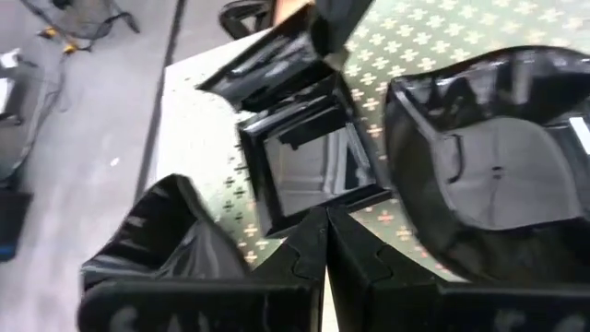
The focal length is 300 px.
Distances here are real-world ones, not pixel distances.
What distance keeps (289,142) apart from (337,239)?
91mm

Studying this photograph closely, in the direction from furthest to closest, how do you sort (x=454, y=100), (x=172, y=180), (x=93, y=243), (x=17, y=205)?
(x=17, y=205), (x=93, y=243), (x=172, y=180), (x=454, y=100)

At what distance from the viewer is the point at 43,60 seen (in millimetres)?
2472

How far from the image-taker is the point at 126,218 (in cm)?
17.0

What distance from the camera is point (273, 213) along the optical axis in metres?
0.157

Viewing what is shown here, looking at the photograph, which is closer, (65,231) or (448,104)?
(448,104)

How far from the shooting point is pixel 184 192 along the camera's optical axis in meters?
0.173

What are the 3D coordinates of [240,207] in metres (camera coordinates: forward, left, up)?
(0.194, 0.037, -0.025)

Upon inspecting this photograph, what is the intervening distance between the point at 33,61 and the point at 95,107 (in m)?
1.090

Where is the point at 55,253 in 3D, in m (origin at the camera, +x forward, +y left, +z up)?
(1.878, 1.541, -0.536)

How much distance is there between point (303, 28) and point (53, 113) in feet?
9.394

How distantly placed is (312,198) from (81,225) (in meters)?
2.198

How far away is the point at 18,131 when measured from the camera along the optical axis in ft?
7.804

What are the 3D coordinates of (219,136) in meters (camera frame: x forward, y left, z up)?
(0.215, 0.056, 0.023)

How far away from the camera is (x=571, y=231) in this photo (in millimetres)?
109

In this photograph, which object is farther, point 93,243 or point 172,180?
point 93,243

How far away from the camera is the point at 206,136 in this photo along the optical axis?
0.720ft

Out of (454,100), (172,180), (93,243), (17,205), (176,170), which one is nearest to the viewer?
(454,100)

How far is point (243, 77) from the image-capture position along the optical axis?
0.486 feet

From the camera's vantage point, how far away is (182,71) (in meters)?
0.245

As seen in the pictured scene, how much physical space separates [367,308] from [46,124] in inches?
117.22

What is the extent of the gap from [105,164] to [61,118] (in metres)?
0.719

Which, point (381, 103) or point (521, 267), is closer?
point (521, 267)
